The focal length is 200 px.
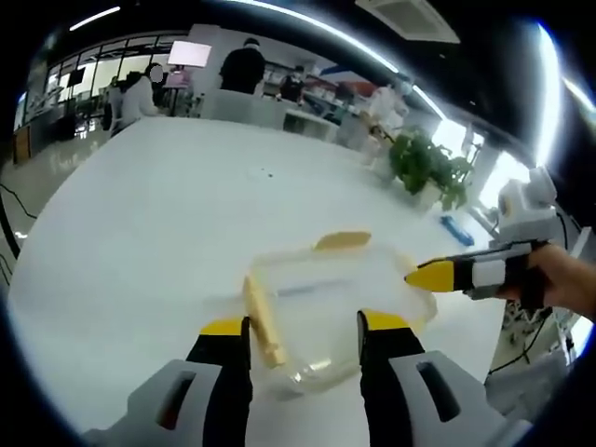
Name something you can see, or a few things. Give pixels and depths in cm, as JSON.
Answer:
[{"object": "wide white table", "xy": [167, 214], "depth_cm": 23.0}, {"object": "leafy potted plant", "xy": [428, 169], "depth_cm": 55.5}, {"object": "box", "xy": [326, 303], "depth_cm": 21.2}]

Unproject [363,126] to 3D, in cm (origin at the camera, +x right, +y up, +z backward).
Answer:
(46.1, 75.1, -132.6)

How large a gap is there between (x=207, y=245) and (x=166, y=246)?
0.175 feet

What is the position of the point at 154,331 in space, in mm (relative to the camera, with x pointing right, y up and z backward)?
(-131, -93, -116)

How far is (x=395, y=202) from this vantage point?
23.91 inches

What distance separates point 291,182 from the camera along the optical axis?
438 millimetres

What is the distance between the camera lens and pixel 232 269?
20.6cm

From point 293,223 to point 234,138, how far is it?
46.8 centimetres

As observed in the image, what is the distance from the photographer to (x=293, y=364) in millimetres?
143

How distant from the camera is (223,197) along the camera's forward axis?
12.04 inches

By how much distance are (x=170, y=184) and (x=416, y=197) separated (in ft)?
2.401

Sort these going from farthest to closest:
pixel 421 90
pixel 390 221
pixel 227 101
pixel 421 90 → pixel 227 101 → pixel 390 221

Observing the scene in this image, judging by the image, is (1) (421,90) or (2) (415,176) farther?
(1) (421,90)

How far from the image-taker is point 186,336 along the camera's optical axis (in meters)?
0.128

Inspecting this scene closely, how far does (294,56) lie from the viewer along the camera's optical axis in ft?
10.733

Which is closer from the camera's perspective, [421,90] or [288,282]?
[288,282]

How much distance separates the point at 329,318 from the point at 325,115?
4.985 metres

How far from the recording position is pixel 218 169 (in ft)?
1.247
